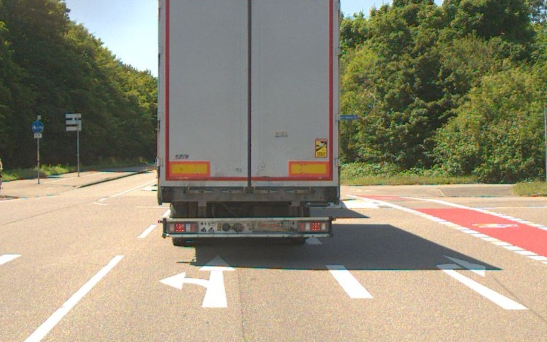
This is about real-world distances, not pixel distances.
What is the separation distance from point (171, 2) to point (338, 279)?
4.19 metres

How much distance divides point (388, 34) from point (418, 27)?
1763mm

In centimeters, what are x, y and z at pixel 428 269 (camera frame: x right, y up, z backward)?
(203, -124, -1294)

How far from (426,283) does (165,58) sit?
436cm

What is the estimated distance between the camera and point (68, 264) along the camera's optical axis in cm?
1323

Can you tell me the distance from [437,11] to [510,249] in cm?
4475

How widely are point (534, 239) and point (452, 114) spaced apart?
110 ft

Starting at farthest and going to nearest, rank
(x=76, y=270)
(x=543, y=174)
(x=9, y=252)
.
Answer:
(x=543, y=174) → (x=9, y=252) → (x=76, y=270)

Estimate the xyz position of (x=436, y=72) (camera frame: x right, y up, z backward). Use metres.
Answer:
(8.37, 4.82, -50.23)

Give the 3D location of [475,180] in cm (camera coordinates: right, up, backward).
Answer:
(889, -37, -4313)

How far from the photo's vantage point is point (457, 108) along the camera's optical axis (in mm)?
48253

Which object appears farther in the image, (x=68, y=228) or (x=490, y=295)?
(x=68, y=228)

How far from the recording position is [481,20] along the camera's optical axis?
5810 cm

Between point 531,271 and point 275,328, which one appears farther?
point 531,271

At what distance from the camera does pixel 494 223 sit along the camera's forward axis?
20377 millimetres

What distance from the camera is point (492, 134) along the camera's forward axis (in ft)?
144

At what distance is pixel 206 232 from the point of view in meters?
13.3

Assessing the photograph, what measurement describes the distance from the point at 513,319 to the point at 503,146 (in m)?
34.9

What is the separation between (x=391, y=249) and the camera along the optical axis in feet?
50.6

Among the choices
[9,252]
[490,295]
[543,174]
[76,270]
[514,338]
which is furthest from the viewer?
[543,174]

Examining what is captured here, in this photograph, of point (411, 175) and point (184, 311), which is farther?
point (411, 175)

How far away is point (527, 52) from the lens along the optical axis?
188 feet

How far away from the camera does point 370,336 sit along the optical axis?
328 inches
